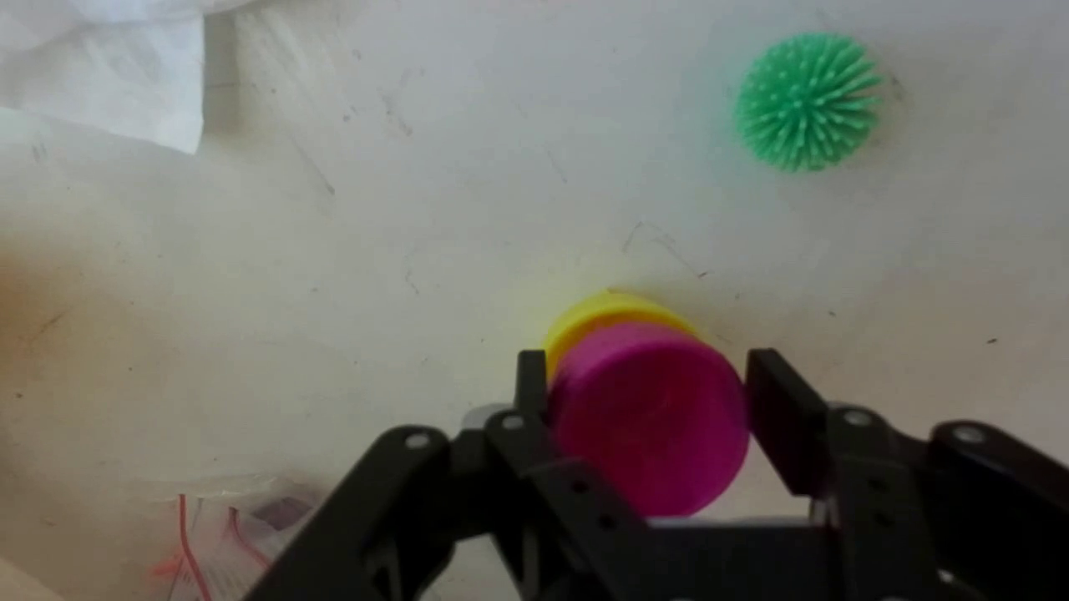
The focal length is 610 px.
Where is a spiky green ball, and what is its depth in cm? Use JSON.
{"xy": [808, 102], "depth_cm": 17.2}
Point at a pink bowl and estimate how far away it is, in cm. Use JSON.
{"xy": [655, 400], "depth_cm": 18.1}
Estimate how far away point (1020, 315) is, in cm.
23.9
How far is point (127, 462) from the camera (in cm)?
22.5
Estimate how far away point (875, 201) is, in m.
0.213
